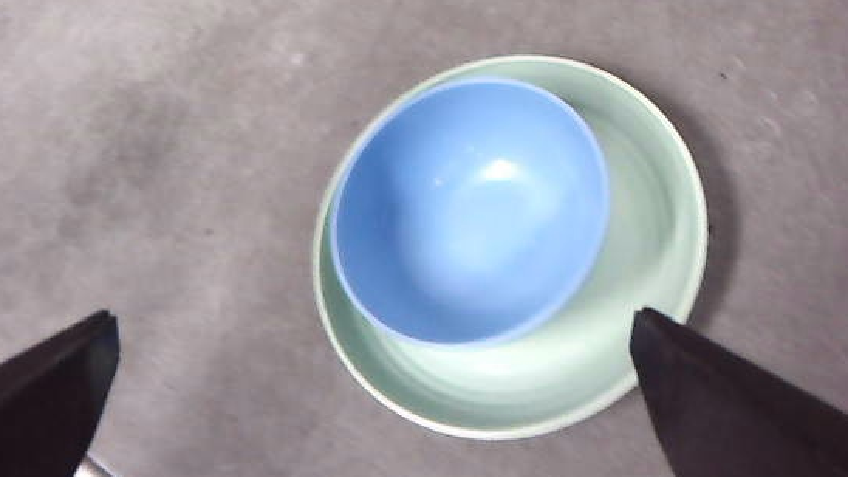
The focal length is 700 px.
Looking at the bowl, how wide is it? Roughly 13.5 centimeters
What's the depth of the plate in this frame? Roughly 33.4 centimeters
